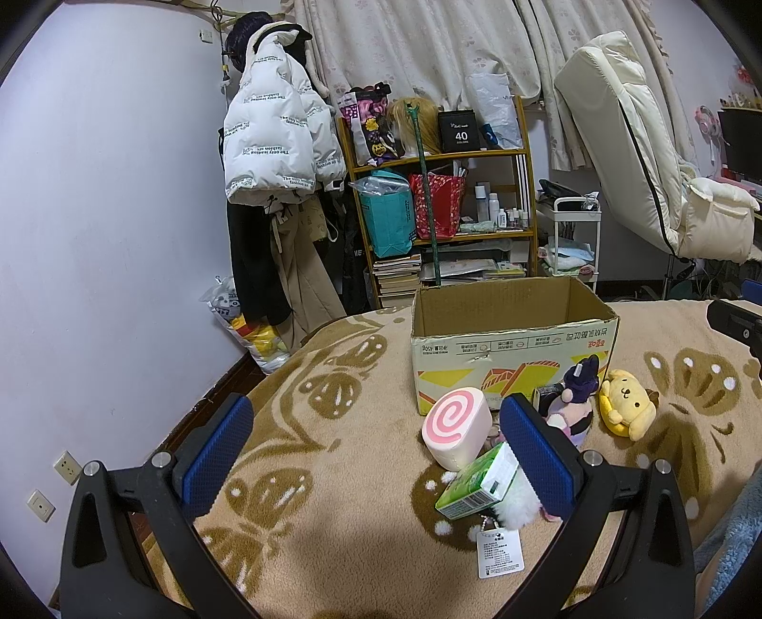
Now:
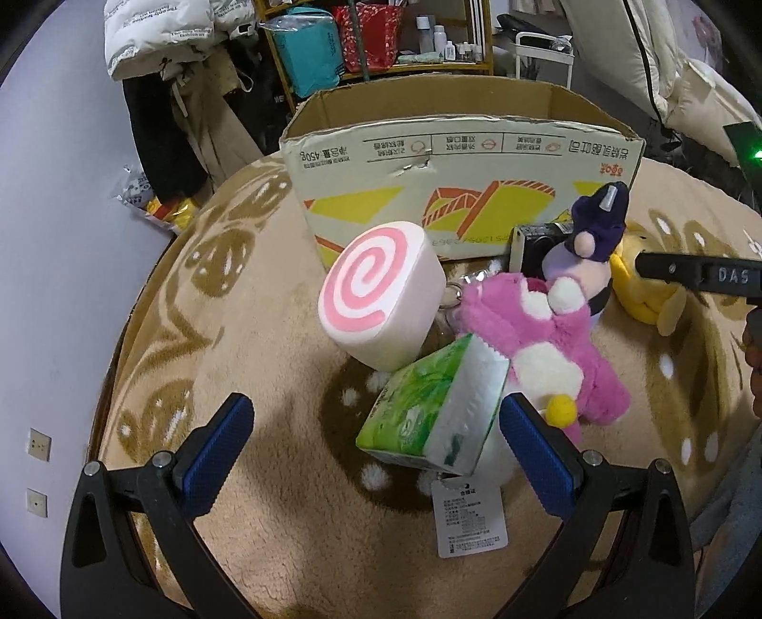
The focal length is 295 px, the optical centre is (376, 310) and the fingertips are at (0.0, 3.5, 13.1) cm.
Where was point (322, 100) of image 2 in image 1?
[421, 296]
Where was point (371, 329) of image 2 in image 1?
[453, 442]
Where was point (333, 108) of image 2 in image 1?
[427, 303]
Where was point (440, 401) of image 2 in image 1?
[488, 466]
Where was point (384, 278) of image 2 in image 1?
[461, 418]
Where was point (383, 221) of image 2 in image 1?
[461, 386]
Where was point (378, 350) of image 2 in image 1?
[455, 454]
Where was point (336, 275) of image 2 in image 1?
[434, 413]
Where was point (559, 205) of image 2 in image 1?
[562, 371]
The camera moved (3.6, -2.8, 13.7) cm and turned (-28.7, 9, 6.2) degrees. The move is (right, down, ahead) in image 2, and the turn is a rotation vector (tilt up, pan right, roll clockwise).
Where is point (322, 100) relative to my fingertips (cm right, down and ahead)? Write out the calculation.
In image 1: (421, 296)
Lens distortion: too large to triangulate
Estimated depth ≈ 21.8 cm
Right of the camera ≈ -5.0 cm
Down from the camera ≈ -19.4 cm
From the fingertips = (right, down, depth) − fingertips = (-5.0, -19.4, 21.8) − (0.0, 3.5, 13.1) = (-5.0, -22.9, 8.7) cm
Between the fingers? no
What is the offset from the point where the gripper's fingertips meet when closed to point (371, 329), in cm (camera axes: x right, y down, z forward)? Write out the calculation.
In image 1: (453, 442)
Lens distortion: too large to triangulate
Estimated depth ≈ 13.9 cm
Right of the camera = (x − centre x) × depth / focal length = (371 − 376) × 13.9 / 295 = -0.2 cm
Down from the camera = (y − centre y) × depth / focal length = (329 − 310) × 13.9 / 295 = 0.9 cm
From the fingertips = (right, down, depth) − fingertips = (-0.2, 0.9, 13.9) − (0.0, 3.5, 13.1) = (-0.2, -2.6, 0.8) cm
Between the fingers? no
